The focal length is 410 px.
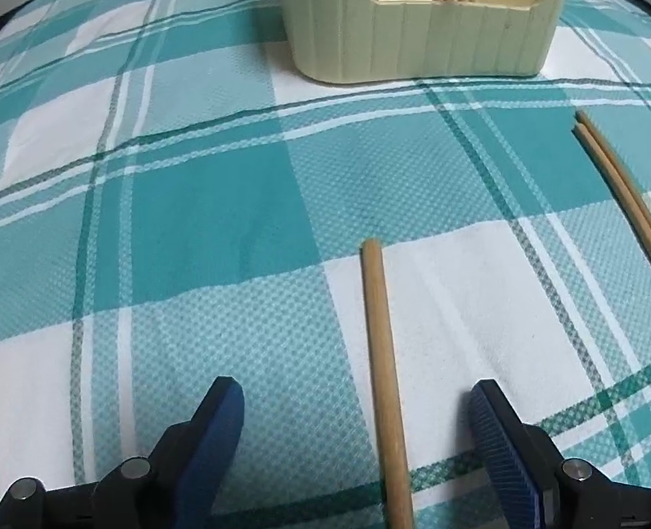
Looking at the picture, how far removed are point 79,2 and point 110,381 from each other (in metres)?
0.490

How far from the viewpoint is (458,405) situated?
11.4 centimetres

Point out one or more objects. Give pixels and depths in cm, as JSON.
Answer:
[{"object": "single round wooden chopstick", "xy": [391, 434], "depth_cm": 11.0}]

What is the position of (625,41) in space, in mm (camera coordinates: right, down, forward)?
(265, -207, 260)

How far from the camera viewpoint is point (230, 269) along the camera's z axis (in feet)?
0.473

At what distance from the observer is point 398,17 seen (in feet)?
0.571

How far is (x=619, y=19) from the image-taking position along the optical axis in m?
0.294

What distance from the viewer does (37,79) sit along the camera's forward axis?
0.252 m

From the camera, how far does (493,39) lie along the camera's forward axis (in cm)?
18.9

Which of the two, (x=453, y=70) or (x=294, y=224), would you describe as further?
(x=453, y=70)

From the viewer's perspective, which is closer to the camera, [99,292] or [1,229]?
[99,292]

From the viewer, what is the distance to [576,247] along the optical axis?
14.4 cm

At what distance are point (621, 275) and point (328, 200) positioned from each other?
0.405ft

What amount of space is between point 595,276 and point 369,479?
113mm

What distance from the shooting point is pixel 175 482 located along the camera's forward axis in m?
0.072

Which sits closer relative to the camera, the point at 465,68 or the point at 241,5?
the point at 465,68

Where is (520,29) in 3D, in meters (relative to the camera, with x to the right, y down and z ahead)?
(0.105, -0.132, 0.184)

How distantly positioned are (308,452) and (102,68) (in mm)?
282
